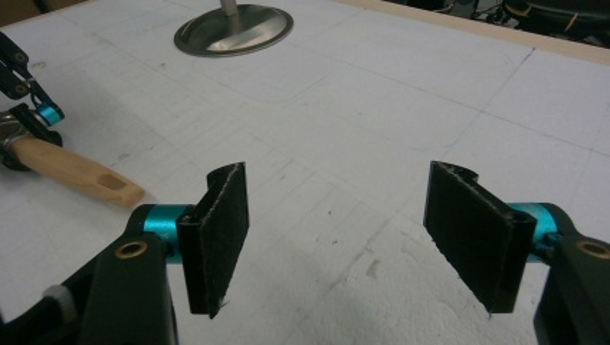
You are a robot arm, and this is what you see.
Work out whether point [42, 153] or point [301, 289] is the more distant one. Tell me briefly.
Farther: point [42, 153]
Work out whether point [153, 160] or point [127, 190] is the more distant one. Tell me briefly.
Farther: point [153, 160]
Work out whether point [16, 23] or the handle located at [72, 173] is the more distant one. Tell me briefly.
Farther: point [16, 23]
